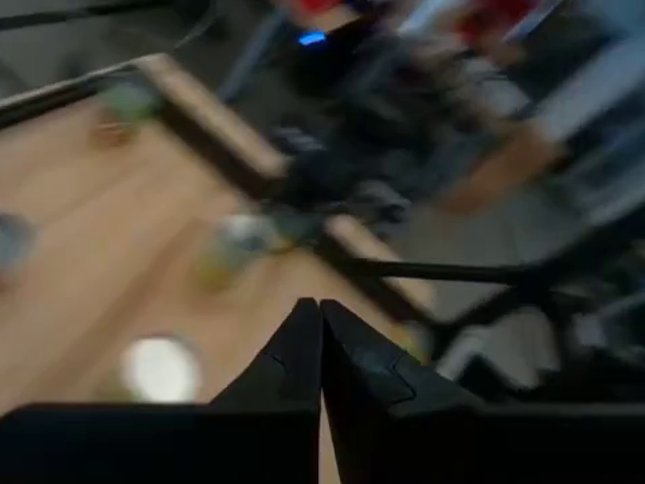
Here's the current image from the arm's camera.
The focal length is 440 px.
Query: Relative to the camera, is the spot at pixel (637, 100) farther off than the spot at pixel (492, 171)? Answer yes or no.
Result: yes
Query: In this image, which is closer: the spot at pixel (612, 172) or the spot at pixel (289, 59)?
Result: the spot at pixel (289, 59)
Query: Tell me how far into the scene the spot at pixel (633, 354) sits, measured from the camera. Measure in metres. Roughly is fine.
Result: about 0.8 m
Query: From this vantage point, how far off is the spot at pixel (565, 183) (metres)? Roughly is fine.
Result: about 5.3 m
